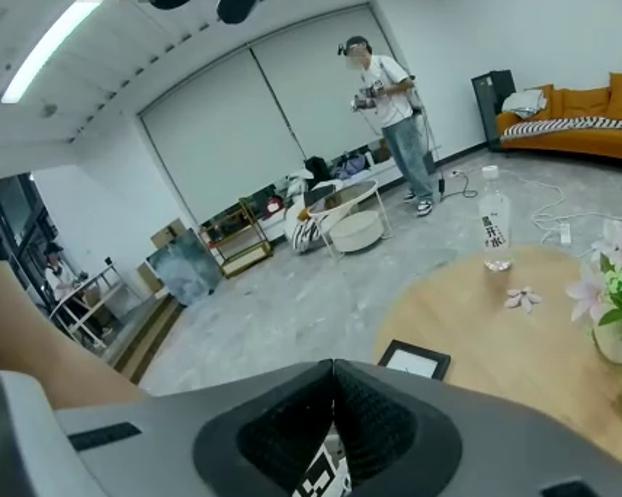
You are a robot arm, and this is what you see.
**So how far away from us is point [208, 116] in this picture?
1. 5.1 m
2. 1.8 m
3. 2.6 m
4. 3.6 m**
3

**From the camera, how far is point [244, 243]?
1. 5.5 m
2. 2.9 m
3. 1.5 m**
2

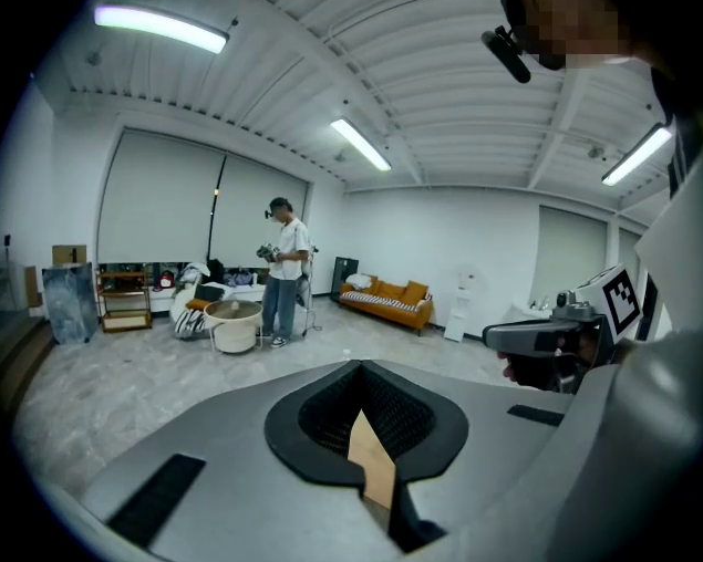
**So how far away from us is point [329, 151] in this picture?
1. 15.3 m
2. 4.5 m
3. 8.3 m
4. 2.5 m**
4

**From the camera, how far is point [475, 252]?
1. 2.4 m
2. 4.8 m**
1

